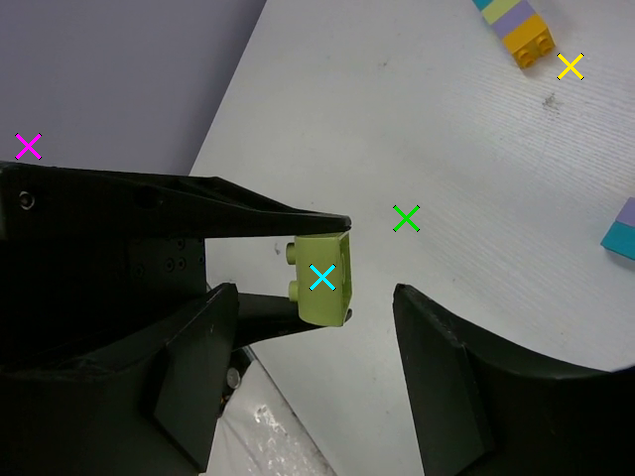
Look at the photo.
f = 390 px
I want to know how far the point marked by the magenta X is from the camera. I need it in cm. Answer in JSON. {"result_cm": 58.4}
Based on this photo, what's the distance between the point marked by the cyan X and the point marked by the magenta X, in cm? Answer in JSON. {"result_cm": 63.9}
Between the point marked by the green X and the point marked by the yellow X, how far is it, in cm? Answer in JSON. {"result_cm": 19.6}
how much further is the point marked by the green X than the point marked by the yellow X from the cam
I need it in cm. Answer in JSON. {"result_cm": 8.9}
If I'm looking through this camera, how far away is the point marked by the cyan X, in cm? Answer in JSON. {"result_cm": 14.2}
